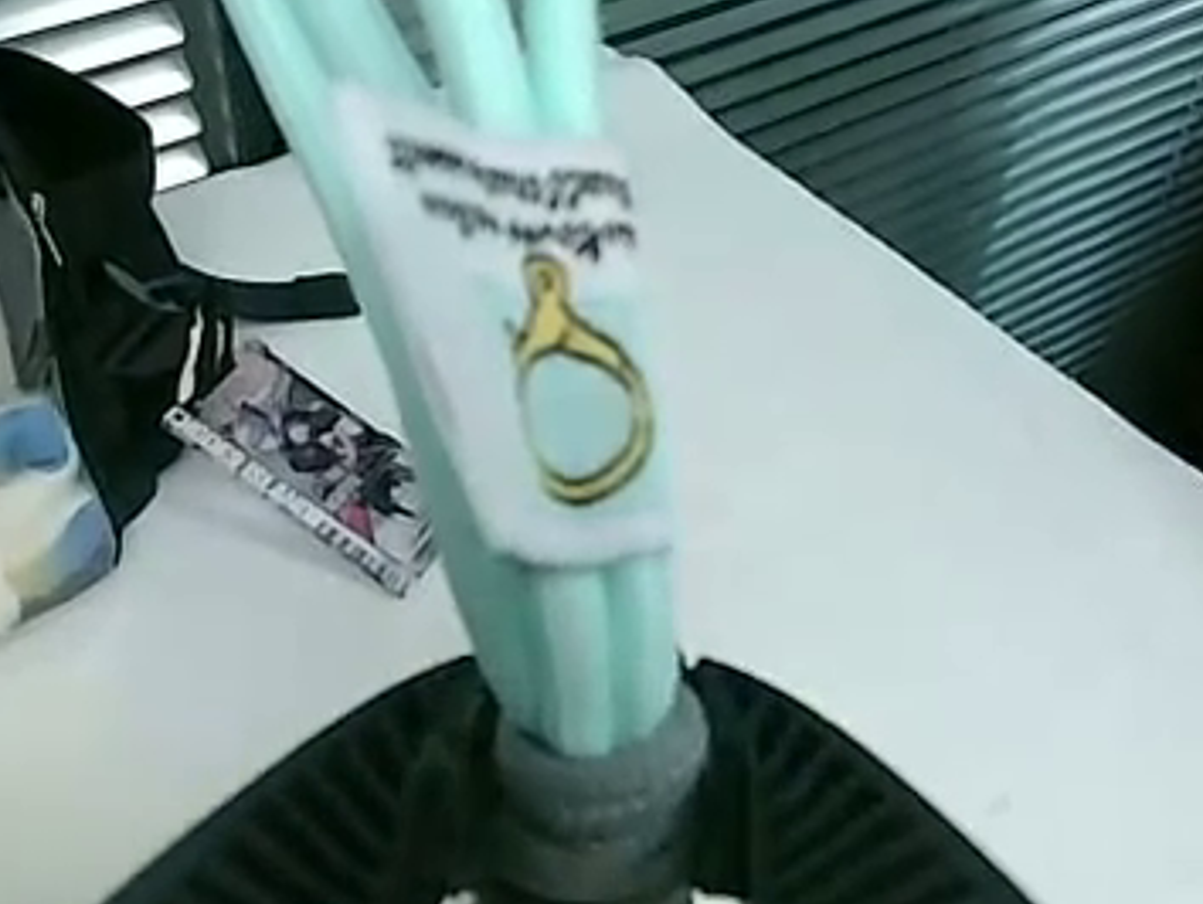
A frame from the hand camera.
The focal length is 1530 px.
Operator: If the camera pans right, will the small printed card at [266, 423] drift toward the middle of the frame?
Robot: No.
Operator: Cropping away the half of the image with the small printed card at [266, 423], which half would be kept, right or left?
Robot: Right.
